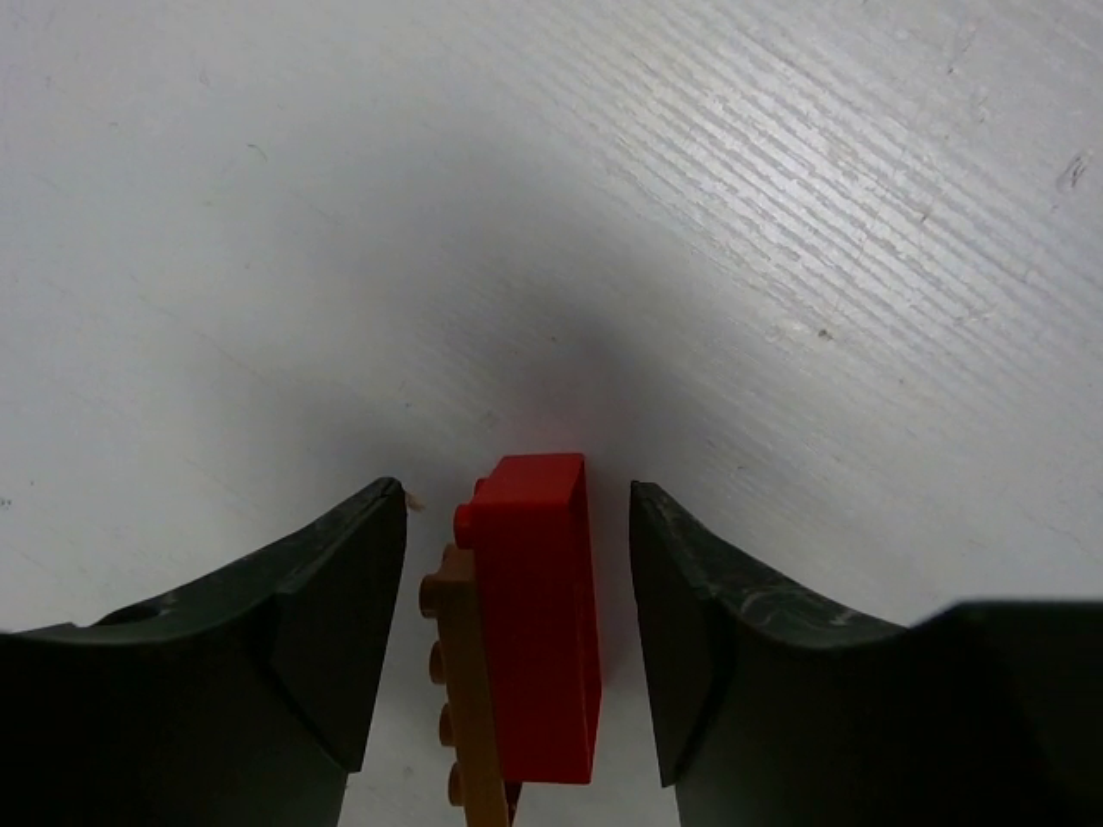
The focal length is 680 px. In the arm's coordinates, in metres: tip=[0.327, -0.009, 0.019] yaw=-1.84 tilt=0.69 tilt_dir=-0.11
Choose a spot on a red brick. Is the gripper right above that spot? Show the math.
Red brick: at (543, 621)
Spot straight below the gripper: (514, 496)
Error right in the picture ≈ 0.009 m
Error up in the picture ≈ -0.018 m
Picture right, in the arm's axes = (cos(yaw), sin(yaw)) = (cos(-1.84), sin(-1.84)) = (-0.266, -0.964)
Picture up, in the arm's axes = (-sin(yaw), cos(yaw)) = (0.964, -0.266)
Move = error right × picture right + error up × picture up = 0.009 × (-0.266, -0.964) + (-0.018) × (0.964, -0.266) = (-0.020, -0.004) m
Target = tip + move = (0.327, -0.009) + (-0.020, -0.004) = (0.307, -0.013) m
Length of the move = √((-0.020)² + (-0.004)²) = 0.02040 m
Lined up (within 0.02 m)? 0.02040 ≥ 0.02, so no
